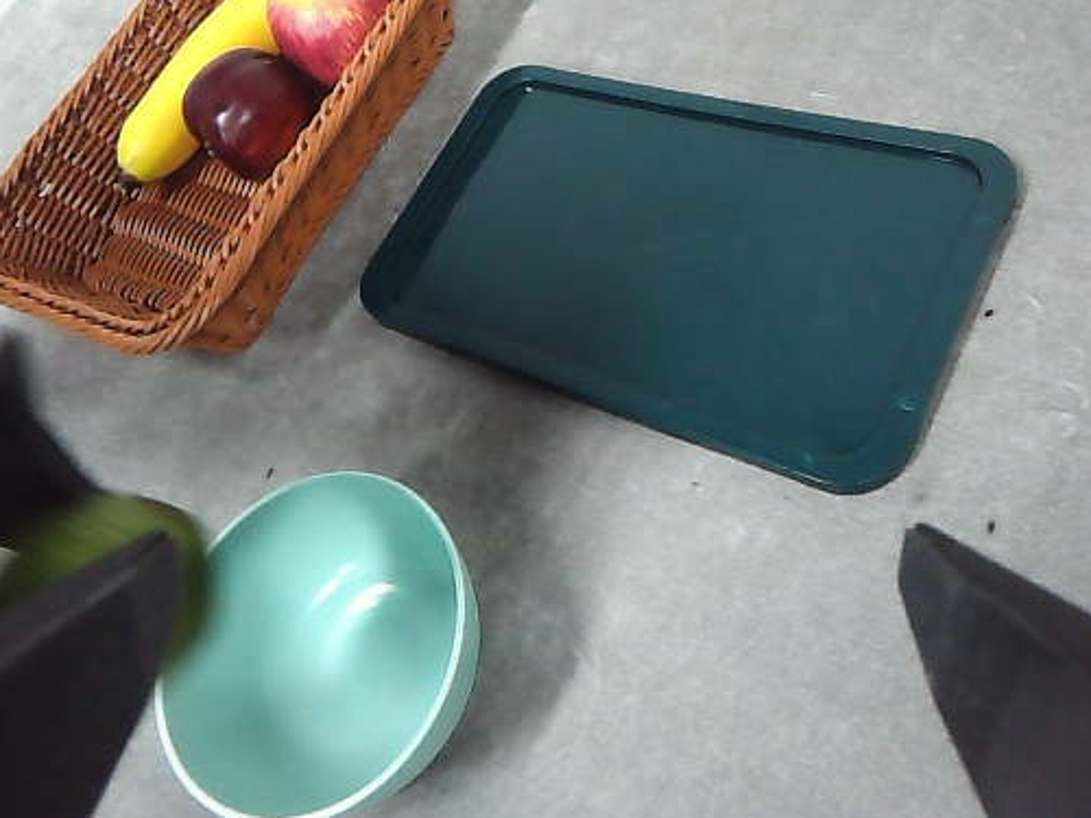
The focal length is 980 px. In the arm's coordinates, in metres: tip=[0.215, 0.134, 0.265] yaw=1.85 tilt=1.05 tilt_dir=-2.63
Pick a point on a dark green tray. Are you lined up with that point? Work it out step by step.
Dark green tray: at (699, 267)
Spot straight below the gripper: below the picture
Error right in the picture ≈ -0.015 m
Error up in the picture ≈ 0.223 m
Picture right, in the arm's axes = (cos(yaw), sin(yaw)) = (cos(1.85), sin(1.85)) = (-0.276, 0.961)
Picture up, in the arm's axes = (-sin(yaw), cos(yaw)) = (-0.961, -0.276)
Move = error right × picture right + error up × picture up = -0.015 × (-0.276, 0.961) + 0.223 × (-0.961, -0.276) = (-0.210, -0.076) m
New position = tip + move = (0.215, 0.134) + (-0.210, -0.076) = (0.005, 0.058) m
Length of the move = √((-0.210)² + (-0.076)²) = 0.223 m
Lined up (within 0.02 m)? 0.223 ≥ 0.02, so no
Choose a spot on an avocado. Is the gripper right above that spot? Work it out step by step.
Avocado: at (105, 533)
Spot straight below the gripper: below the picture
Error right in the picture ≈ -0.154 m
Error up in the picture ≈ 0.060 m
Picture right, in the arm's axes = (cos(yaw), sin(yaw)) = (cos(1.85), sin(1.85)) = (-0.276, 0.961)
Picture up, in the arm's axes = (-sin(yaw), cos(yaw)) = (-0.961, -0.276)
Move = error right × picture right + error up × picture up = -0.154 × (-0.276, 0.961) + 0.060 × (-0.961, -0.276) = (-0.015, -0.165) m
New position = tip + move = (0.215, 0.134) + (-0.015, -0.165) = (0.200, -0.031) m
Length of the move = √((-0.015)² + (-0.165)²) = 0.166 m
Lined up (within 0.02 m)? 0.166 ≥ 0.02, so no
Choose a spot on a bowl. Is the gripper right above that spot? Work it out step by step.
Bowl: at (319, 644)
Spot straight below the gripper: below the picture
Error right in the picture ≈ -0.181 m
Error up in the picture ≈ 0.078 m
Picture right, in the arm's axes = (cos(yaw), sin(yaw)) = (cos(1.85), sin(1.85)) = (-0.276, 0.961)
Picture up, in the arm's axes = (-sin(yaw), cos(yaw)) = (-0.961, -0.276)
Move = error right × picture right + error up × picture up = -0.181 × (-0.276, 0.961) + 0.078 × (-0.961, -0.276) = (-0.025, -0.195) m
New position = tip + move = (0.215, 0.134) + (-0.025, -0.195) = (0.190, -0.061) m
Length of the move = √((-0.025)² + (-0.195)²) = 0.197 m
Lined up (within 0.02 m)? 0.197 ≥ 0.02, so no
